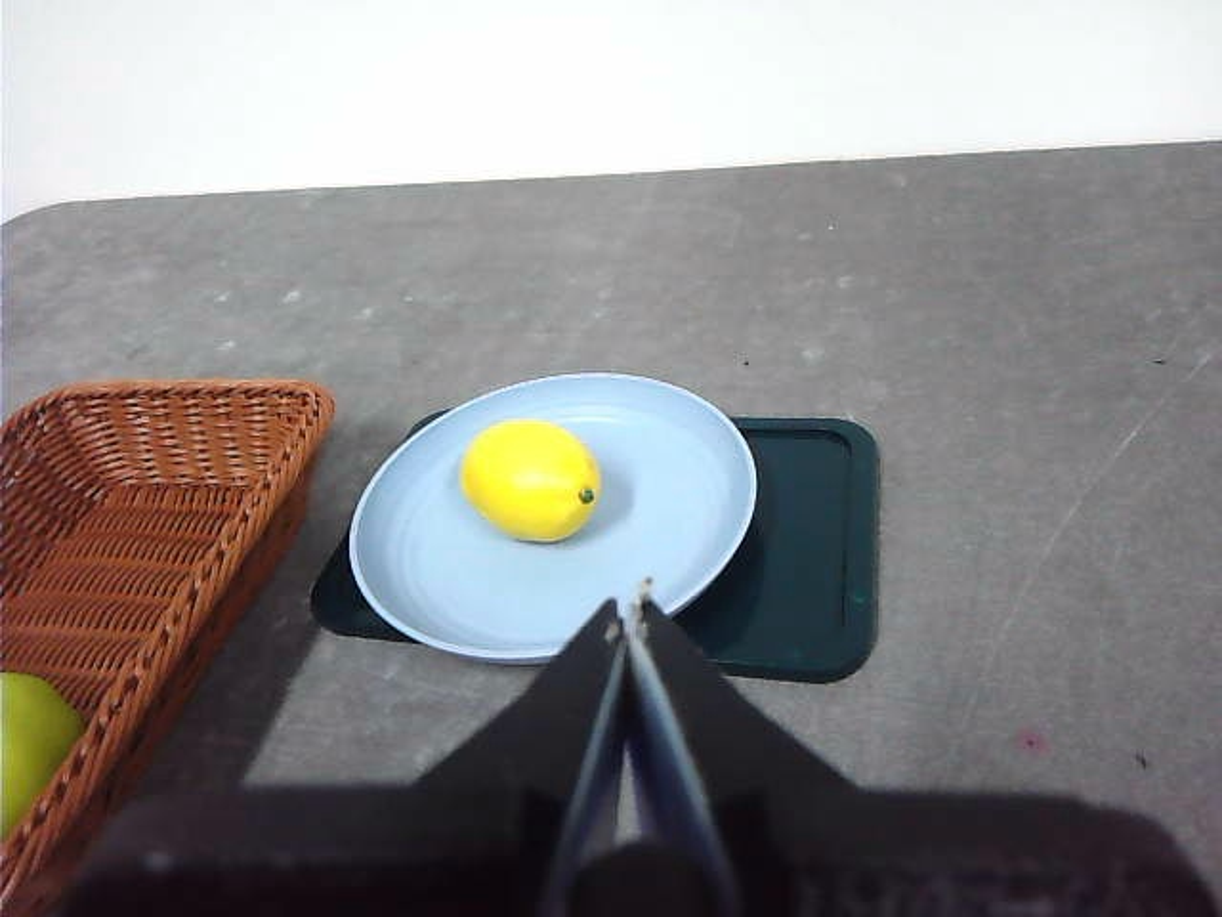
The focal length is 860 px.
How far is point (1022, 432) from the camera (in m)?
0.446
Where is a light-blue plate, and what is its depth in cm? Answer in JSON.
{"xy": [650, 556], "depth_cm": 40.4}
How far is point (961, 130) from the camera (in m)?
0.682
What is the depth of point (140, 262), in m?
0.753
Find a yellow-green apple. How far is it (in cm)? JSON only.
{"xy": [29, 746], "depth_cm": 30.8}
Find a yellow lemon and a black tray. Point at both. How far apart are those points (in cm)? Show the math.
Yellow lemon: at (529, 480), depth: about 38.8 cm
Black tray: at (810, 556), depth: about 39.7 cm
Offset in the image plane: about 13.3 cm
Depth offset = 39.7 - 38.8 = 0.9 cm
Straight-line distance = sqrt(offset in the image plane^2 + depth offset^2) = sqrt(13.3^2 + 0.9^2) = 13.3 cm
